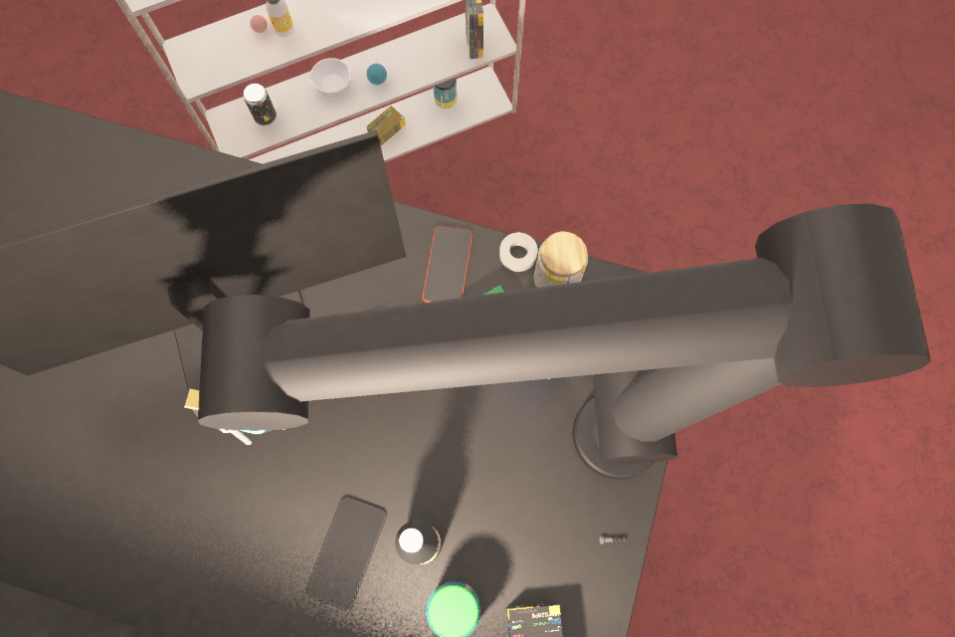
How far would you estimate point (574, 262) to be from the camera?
4.080ft

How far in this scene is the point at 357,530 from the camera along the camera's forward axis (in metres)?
1.232

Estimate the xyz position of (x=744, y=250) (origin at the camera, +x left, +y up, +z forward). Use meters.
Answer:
(-0.812, 0.207, 2.384)

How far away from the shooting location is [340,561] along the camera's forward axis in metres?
1.219

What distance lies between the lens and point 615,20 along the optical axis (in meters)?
2.628

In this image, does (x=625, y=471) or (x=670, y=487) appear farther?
(x=670, y=487)

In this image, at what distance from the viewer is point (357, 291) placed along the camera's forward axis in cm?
135.9

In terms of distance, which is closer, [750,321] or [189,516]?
[750,321]

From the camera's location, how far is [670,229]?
2404 millimetres

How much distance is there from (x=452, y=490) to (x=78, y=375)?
656mm

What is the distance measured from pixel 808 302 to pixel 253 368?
50.2 centimetres

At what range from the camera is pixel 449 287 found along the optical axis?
4.437 feet

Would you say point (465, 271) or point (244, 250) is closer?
point (244, 250)

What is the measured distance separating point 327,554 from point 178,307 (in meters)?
0.448

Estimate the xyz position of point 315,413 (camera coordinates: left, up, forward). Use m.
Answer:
(0.267, -0.157, 1.296)

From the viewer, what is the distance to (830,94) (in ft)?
8.349

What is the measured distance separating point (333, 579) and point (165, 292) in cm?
50.4

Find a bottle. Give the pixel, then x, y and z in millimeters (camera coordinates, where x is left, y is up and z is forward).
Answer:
[418,542], at (76, -290, 1013)
